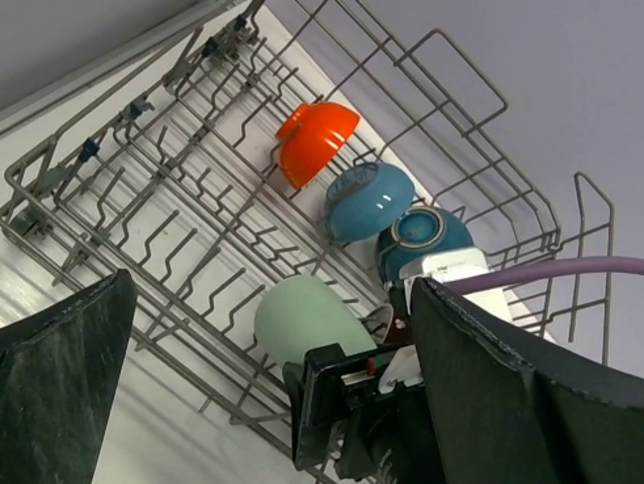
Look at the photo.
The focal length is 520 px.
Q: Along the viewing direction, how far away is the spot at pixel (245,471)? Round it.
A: 51 cm
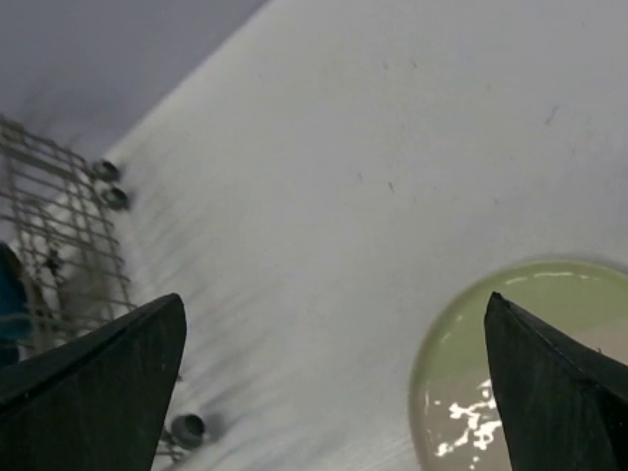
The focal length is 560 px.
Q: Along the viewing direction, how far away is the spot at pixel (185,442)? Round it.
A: 52 cm
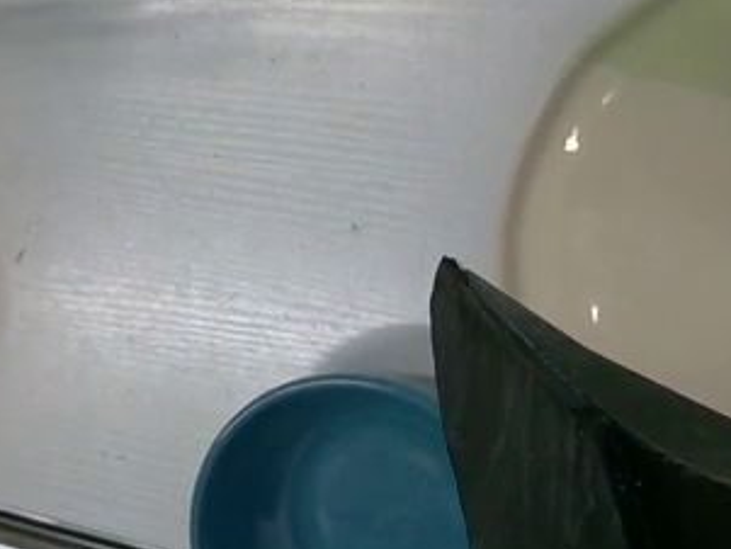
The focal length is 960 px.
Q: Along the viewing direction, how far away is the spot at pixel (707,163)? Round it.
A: 31 cm
